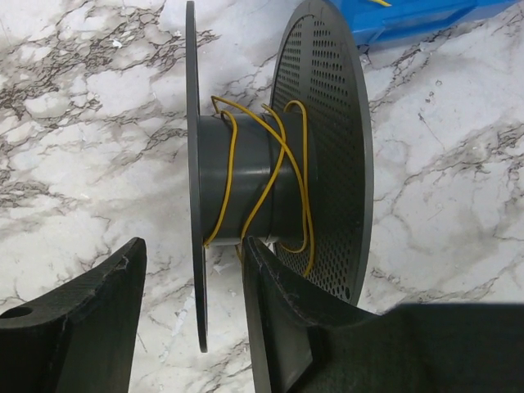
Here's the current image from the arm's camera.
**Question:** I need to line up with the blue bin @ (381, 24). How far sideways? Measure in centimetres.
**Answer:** 13.7 cm right

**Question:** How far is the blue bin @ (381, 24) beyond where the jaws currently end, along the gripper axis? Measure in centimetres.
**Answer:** about 19.1 cm

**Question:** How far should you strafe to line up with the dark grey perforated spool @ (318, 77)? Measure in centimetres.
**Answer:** 6.3 cm right

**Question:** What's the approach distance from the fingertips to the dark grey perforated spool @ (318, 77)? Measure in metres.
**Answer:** about 0.086 m

